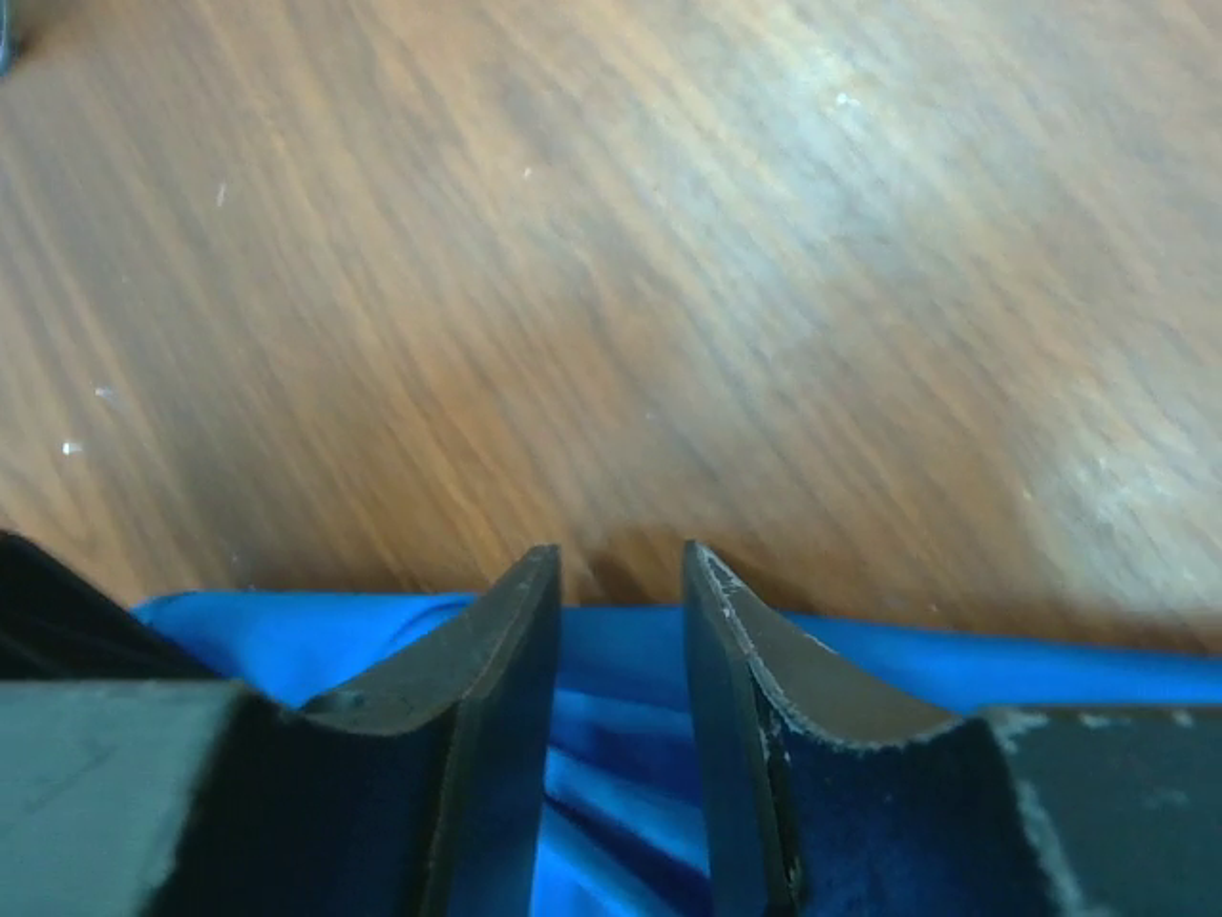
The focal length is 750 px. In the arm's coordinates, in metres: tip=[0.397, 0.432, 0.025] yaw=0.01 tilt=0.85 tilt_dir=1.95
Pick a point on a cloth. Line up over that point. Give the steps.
Cloth: at (621, 839)
Where the gripper would land: (631, 554)
Error right in the picture ≈ 0.002 m
Error up in the picture ≈ -0.057 m
Picture right, in the arm's axes = (cos(yaw), sin(yaw)) = (cos(0.01), sin(0.01)) = (1.000, 0.010)
Picture up, in the arm's axes = (-sin(yaw), cos(yaw)) = (-0.010, 1.000)
Move = error right × picture right + error up × picture up = 0.002 × (1.000, 0.010) + (-0.057) × (-0.010, 1.000) = (0.003, -0.057) m
Goal = tip + move = (0.397, 0.432) + (0.003, -0.057) = (0.400, 0.375) m
Length of the move = √(0.003² + (-0.057)²) = 0.057 m
Lined up before the move (within 0.02 m)? 0.057 ≥ 0.02, so no
